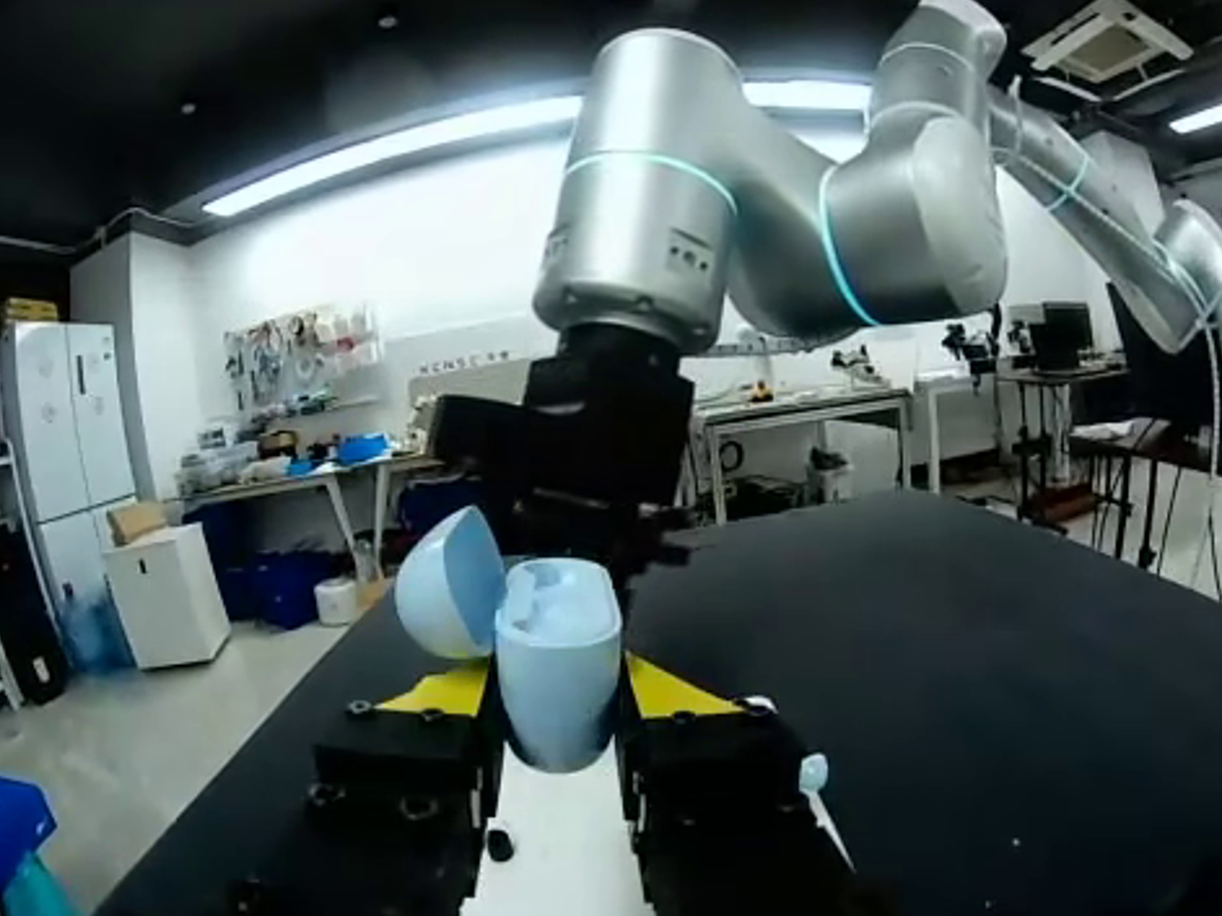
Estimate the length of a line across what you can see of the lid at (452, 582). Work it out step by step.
Real size ≈ 2.2 cm
Edge pixels: (399, 573), (501, 591)
Apparent size = sqrt((501 - 399)^2 + (591 - 573)^2) = 104 px
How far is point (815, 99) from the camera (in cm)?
240.5
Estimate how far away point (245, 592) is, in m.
2.488
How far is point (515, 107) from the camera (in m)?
2.417
